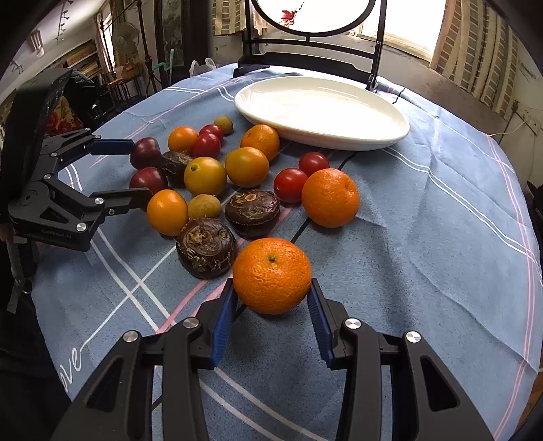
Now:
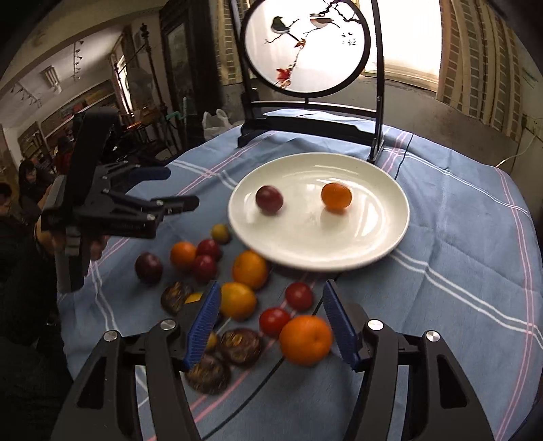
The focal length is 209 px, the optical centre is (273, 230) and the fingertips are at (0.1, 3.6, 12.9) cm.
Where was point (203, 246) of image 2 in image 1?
[206, 129]
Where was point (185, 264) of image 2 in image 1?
[185, 144]
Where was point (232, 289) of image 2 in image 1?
[241, 151]
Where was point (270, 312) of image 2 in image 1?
[288, 171]
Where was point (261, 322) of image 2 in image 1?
[276, 183]
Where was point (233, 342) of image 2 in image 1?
[247, 200]
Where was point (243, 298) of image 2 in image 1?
[255, 158]
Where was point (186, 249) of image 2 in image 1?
[187, 131]
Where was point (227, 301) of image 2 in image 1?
[235, 162]
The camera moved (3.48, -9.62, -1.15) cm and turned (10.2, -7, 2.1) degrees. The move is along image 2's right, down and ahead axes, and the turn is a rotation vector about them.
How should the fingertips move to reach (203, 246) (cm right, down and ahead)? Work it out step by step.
In image 1: (206, 129)
Lens distortion: too large to triangulate
Depth by eye: about 25.6 cm
Right of the camera: about -8.9 cm
Down from the camera: about 2.0 cm
From the fingertips = (right, down, depth) - fingertips = (-8.9, 2.0, 25.6) - (0.1, 3.6, 12.9) = (-9.0, -1.6, 12.7) cm
Between the fingers? no
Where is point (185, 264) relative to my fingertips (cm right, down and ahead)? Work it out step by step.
In image 1: (185, 144)
Lens distortion: too large to triangulate
Depth by eye: about 24.3 cm
Right of the camera: about -11.0 cm
Down from the camera: about 4.2 cm
From the fingertips = (right, down, depth) - fingertips = (-11.0, 4.2, 24.3) - (0.1, 3.6, 12.9) = (-11.1, 0.6, 11.4) cm
Between the fingers? no
